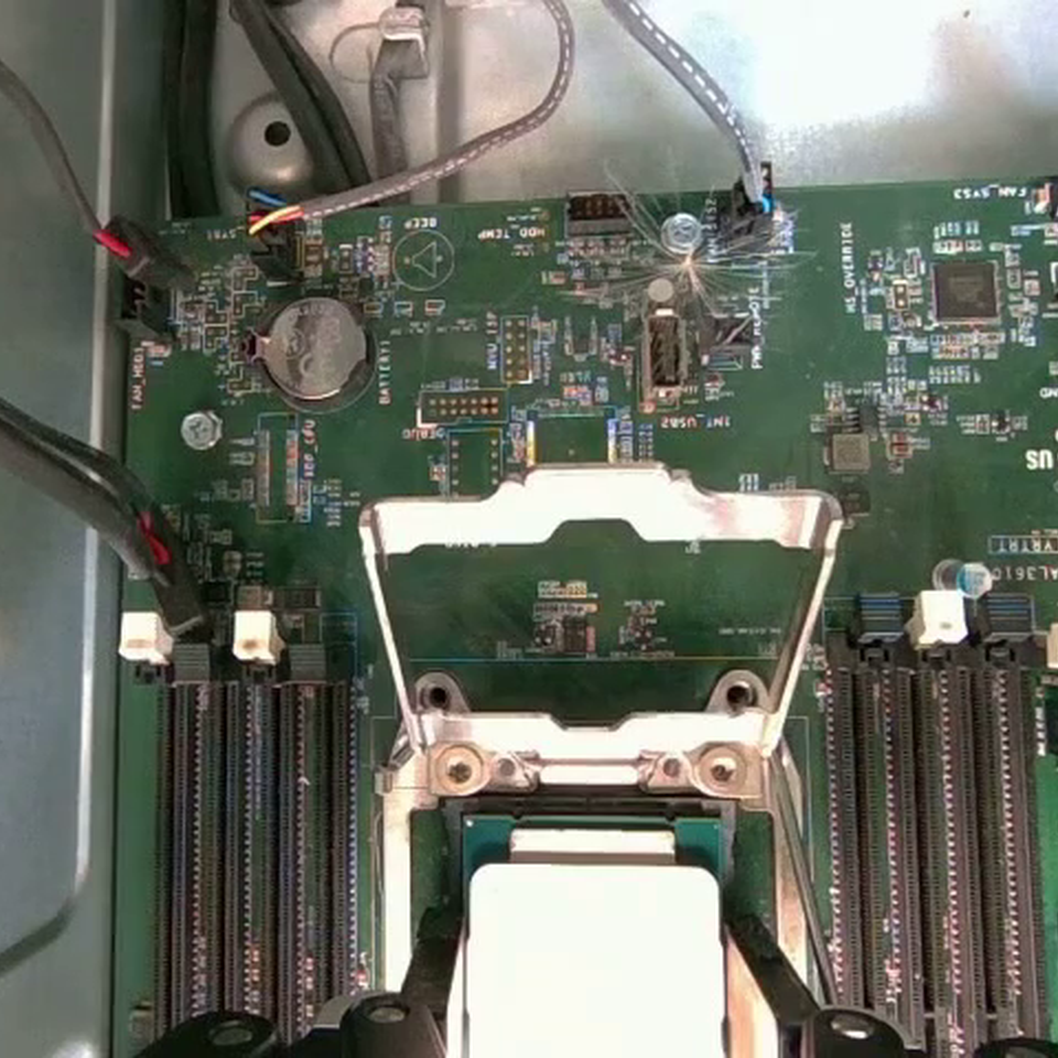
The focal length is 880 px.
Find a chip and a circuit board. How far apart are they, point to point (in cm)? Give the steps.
Chip: pixel (962, 285), depth ≈ 16.2 cm
Circuit board: pixel (884, 353), depth ≈ 16.2 cm
Offset in the image plane ≈ 1.9 cm
Depth offset = 16.2 − 16.2 = 0.0 cm
Straight-line distance = √(offset in the image plane² + depth offset²) = √(1.9² + 0.0²) = 1.9 cm
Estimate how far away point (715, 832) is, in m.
0.146
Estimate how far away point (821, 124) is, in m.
0.183
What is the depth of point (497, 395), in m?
0.168
